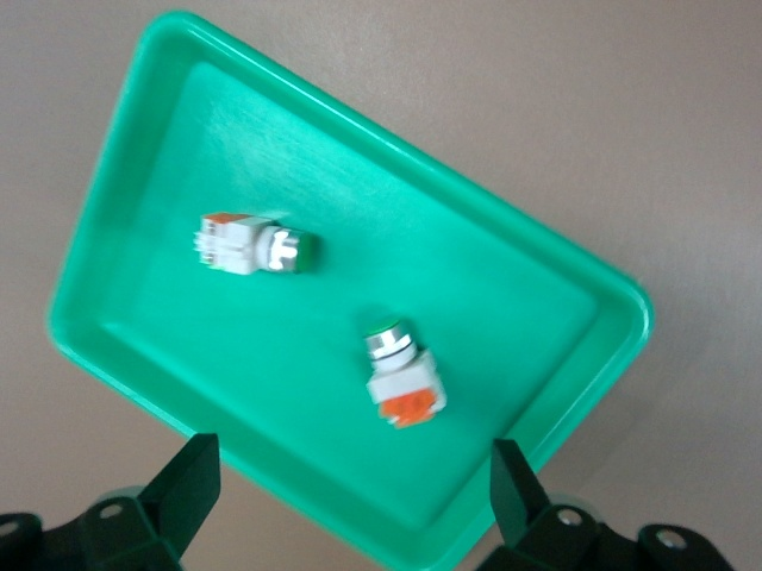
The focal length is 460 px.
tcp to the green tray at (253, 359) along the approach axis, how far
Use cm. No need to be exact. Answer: 17
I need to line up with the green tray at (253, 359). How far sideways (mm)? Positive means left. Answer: 84
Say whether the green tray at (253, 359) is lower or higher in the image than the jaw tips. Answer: higher
